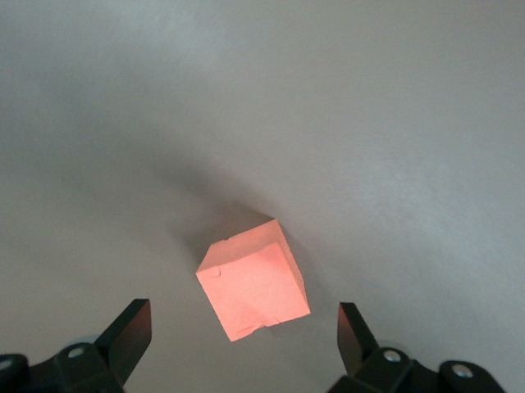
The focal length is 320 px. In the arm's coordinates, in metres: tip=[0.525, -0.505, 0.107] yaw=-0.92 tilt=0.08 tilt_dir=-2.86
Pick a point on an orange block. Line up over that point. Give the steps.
Orange block: pixel (253, 278)
Where the gripper would land: (251, 280)
Gap right in the image ~ 0.001 m
Gap up in the image ~ 0.001 m
Image right, in the arm's axes = (cos(yaw), sin(yaw)) = (cos(-0.92), sin(-0.92)) = (0.606, -0.796)
Image up, in the arm's axes = (-sin(yaw), cos(yaw)) = (0.796, 0.606)
Move = gap right * image right + gap up * image up = 0.001 * (0.606, -0.796) + 0.001 * (0.796, 0.606) = (0.001, 0.000) m
Goal = tip + move = (0.525, -0.505) + (0.001, 0.000) = (0.526, -0.505) m
Distance to move = sqrt(0.001**2 + 0.000**2) = 0.001 m
Lined up already (within 0.02 m)? 0.001 < 0.02, so yes
